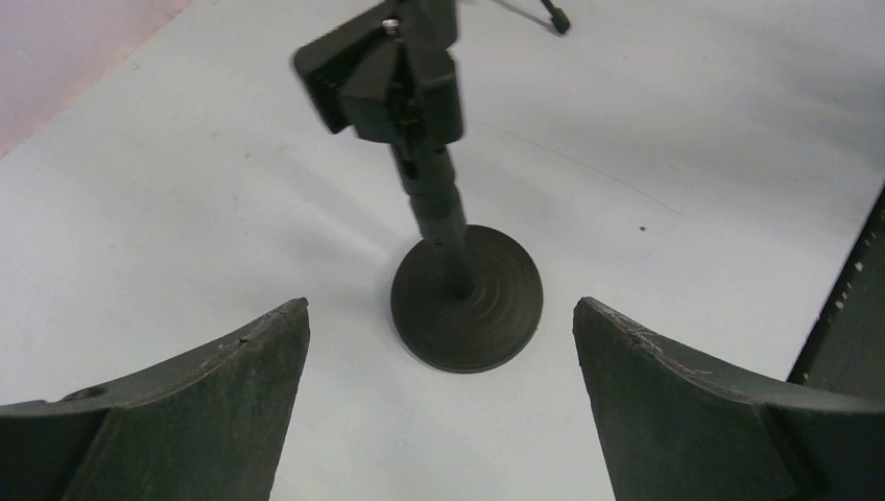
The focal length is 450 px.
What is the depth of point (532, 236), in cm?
34.3
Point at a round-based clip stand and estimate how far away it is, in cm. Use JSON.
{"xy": [465, 334], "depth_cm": 30.7}
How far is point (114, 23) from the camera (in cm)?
51.5
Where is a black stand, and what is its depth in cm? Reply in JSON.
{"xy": [376, 70], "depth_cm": 12.9}
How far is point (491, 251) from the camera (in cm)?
33.0
